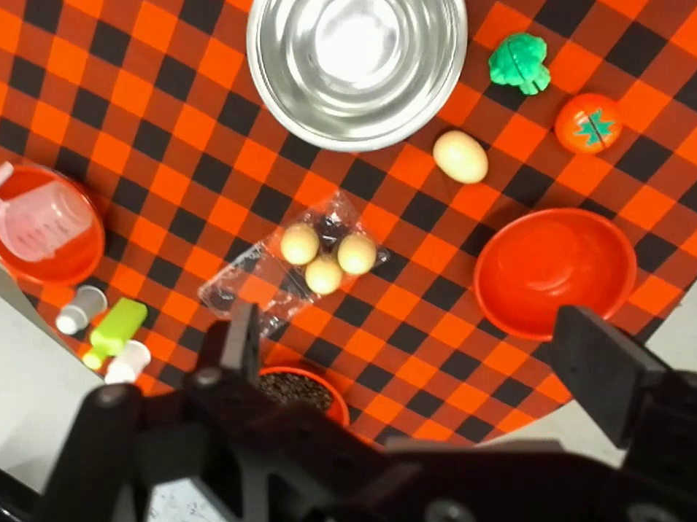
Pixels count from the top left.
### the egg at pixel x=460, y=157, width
I'd say 2.5 in.

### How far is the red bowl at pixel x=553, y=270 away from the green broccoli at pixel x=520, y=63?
~10.0 in

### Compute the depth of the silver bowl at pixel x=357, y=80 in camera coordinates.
That's 21.8 in.

